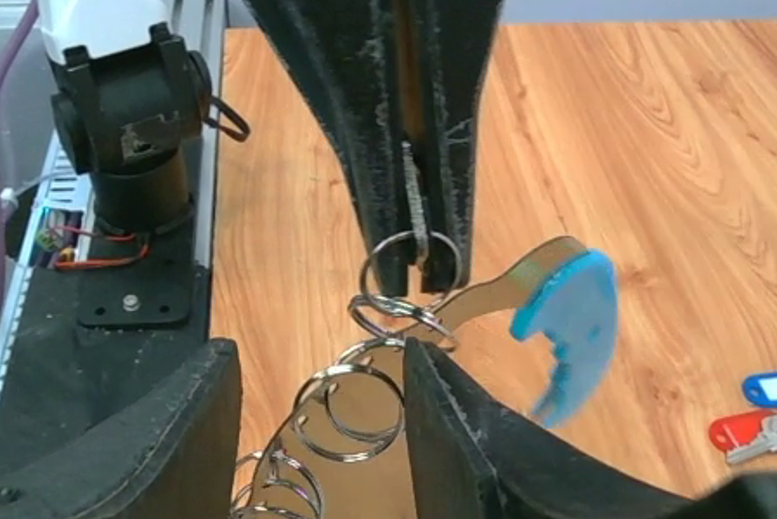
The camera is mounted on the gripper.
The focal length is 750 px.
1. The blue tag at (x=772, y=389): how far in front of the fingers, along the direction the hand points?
14.9 cm.
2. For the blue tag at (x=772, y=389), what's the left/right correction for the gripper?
Right by 27.1 cm.
